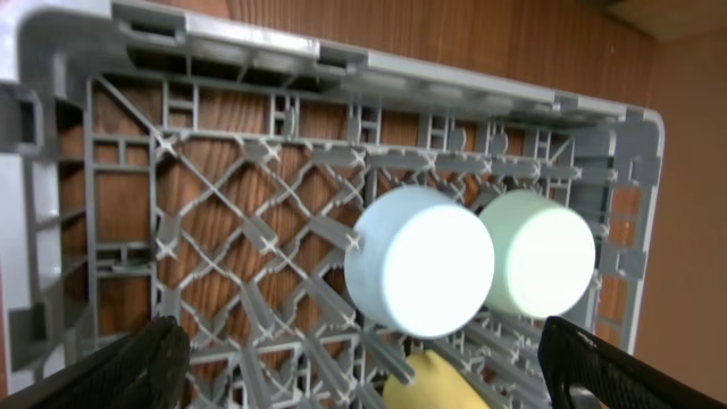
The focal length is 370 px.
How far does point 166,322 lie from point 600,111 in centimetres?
35.1

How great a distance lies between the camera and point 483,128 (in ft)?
1.209

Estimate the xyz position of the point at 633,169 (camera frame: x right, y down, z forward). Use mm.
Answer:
(277, -37, 376)

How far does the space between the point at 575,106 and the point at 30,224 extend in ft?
1.188

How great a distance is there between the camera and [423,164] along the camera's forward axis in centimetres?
30.3

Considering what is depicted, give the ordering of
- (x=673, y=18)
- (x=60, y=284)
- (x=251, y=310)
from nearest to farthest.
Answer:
(x=60, y=284)
(x=251, y=310)
(x=673, y=18)

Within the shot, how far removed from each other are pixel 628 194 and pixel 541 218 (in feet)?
0.495

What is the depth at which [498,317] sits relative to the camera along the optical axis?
0.382 metres

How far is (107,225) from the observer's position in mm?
250

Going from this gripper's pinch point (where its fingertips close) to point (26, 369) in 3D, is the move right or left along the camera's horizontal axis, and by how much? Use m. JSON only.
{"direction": "left", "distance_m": 0.156}

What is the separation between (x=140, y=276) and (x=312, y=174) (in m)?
0.148

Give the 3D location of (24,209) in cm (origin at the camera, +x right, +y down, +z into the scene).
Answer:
(-15.5, 0.2, 16.6)

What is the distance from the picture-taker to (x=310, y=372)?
31.4 cm

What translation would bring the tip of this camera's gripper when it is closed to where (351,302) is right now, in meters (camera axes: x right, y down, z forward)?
(-0.010, 0.052, 0.228)

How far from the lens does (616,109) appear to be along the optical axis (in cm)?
31.8

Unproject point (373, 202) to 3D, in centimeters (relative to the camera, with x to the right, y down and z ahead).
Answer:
(0.7, -0.2, 28.7)

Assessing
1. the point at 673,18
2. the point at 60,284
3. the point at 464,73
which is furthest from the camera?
the point at 673,18

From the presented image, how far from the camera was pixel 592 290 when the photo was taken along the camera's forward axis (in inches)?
16.04

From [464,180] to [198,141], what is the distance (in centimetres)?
24.1

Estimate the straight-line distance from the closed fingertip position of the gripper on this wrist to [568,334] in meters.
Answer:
0.049

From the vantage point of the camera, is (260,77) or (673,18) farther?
(673,18)

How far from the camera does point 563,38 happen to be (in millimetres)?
420

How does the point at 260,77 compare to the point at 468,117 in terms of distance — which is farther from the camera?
the point at 468,117

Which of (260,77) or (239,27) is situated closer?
(239,27)

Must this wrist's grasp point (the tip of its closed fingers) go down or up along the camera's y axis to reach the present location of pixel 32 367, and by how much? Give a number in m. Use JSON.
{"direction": "down", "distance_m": 0.043}

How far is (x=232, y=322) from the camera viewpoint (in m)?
0.292
